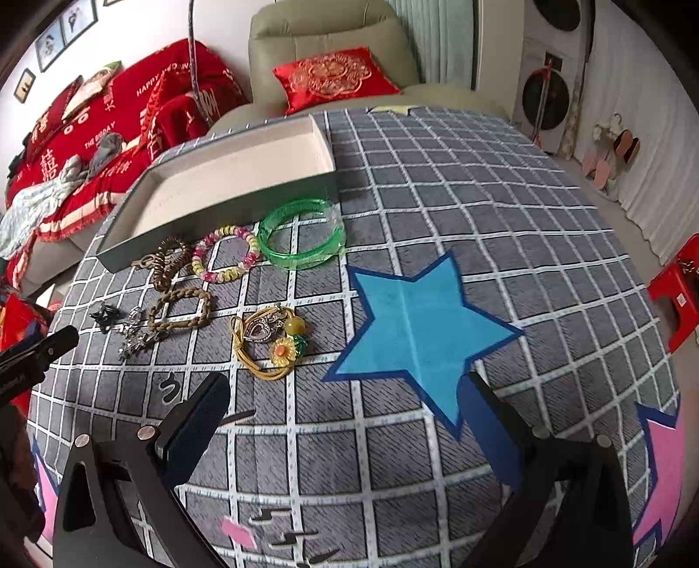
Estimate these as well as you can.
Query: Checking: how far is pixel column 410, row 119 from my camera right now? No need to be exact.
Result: 38 centimeters from the camera.
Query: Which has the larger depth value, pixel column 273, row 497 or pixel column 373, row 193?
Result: It would be pixel column 373, row 193.
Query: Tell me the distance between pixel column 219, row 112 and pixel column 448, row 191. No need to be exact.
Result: Around 123 centimeters, point to point.
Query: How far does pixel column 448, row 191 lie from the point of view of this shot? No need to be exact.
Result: Roughly 25 centimeters from the viewpoint.
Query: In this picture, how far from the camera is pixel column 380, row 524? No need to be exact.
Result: Close to 10 centimeters.
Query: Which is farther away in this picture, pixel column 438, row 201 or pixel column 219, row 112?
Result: Probably pixel column 219, row 112.
